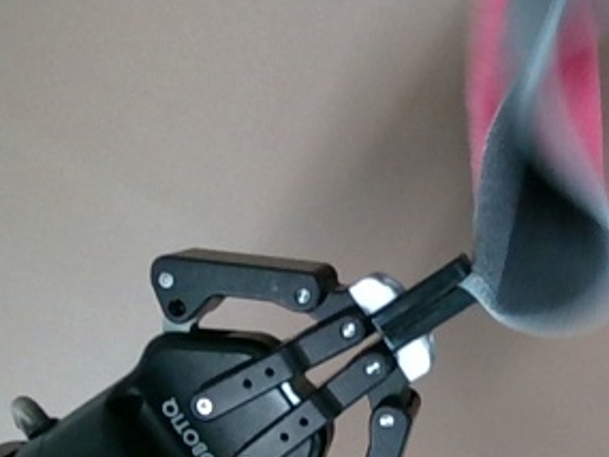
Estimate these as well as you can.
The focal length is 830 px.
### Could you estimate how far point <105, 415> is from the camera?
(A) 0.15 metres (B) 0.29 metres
B

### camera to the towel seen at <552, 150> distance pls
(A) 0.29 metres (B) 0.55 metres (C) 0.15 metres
A

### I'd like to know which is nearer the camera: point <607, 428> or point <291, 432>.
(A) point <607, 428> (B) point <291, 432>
B

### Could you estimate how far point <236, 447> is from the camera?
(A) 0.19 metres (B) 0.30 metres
B

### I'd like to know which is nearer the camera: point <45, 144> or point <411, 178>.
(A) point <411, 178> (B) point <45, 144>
A

